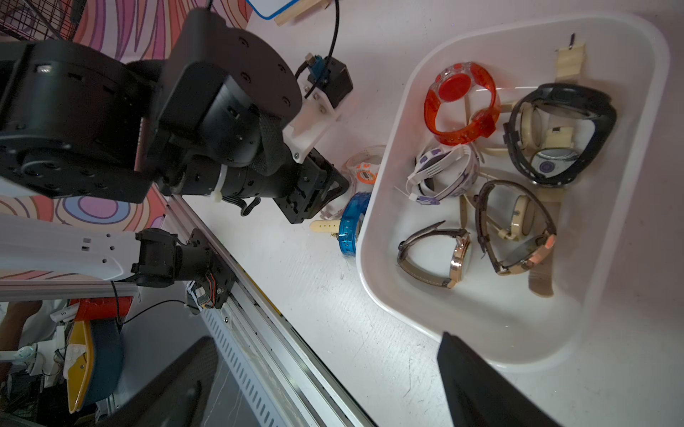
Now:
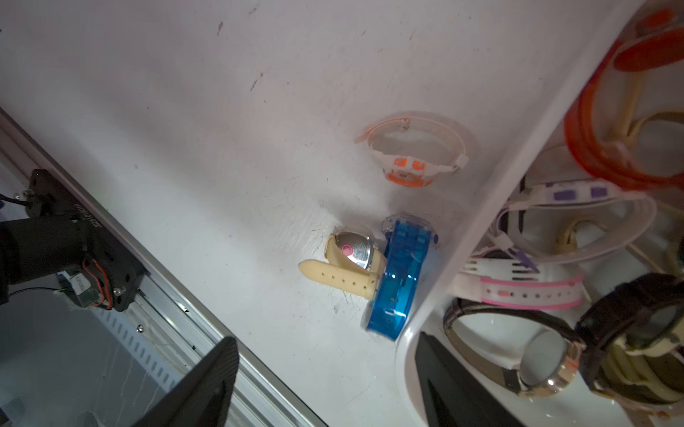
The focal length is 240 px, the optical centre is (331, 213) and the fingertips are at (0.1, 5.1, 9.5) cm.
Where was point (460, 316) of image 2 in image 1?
[407, 251]
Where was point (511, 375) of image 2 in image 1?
[447, 280]
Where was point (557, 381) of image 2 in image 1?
[455, 260]
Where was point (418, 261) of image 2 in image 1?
[362, 206]
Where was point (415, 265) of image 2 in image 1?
[361, 208]
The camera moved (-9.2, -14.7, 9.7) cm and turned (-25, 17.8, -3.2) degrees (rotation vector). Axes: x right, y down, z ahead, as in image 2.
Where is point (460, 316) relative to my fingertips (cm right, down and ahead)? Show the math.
In image 1: (407, 251)
Lens distortion: small
Without the rotation = (407, 251) rotated by (25, -17.8, 3.2) degrees = (331, 146)
Shift in y = 146 - 316 = -170 px
Pixels from centre = 146 - 213 = -67 px
Depth = (focal length × move down - pixels from centre × move ahead) / shift = (240 × (-14.7) - (-67) × 9.7) / (-170) = (-3528 - (-649.9)) / (-170) = -2878.1 / (-170) = 16.9 cm
Right of the camera ≈ 9.2 cm
Down from the camera ≈ 6.8 cm
Offset = (right, down, depth) - fingertips = (9.2, 6.8, 16.9) - (0.1, 5.1, 9.5) = (9.1, 1.7, 7.4) cm
Would closing now pinch that exact spot? no
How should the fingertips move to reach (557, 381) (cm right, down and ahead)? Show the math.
In image 1: (455, 260)
Lens distortion: small
Without the rotation = (455, 260) rotated by (25, -17.8, 3.2) degrees = (371, 158)
Shift in y = 158 - 381 = -223 px
Pixels from centre = 158 - 213 = -55 px
Depth = (focal length × move down - pixels from centre × move ahead) / shift = (240 × (-14.7) - (-55) × 9.7) / (-223) = (-3528 - (-533.5)) / (-223) = -2994.5 / (-223) = 13.4 cm
Right of the camera ≈ 12.7 cm
Down from the camera ≈ 8.8 cm
Offset = (right, down, depth) - fingertips = (12.7, 8.8, 13.4) - (0.1, 5.1, 9.5) = (12.6, 3.7, 3.9) cm
Would closing now pinch that exact spot? no
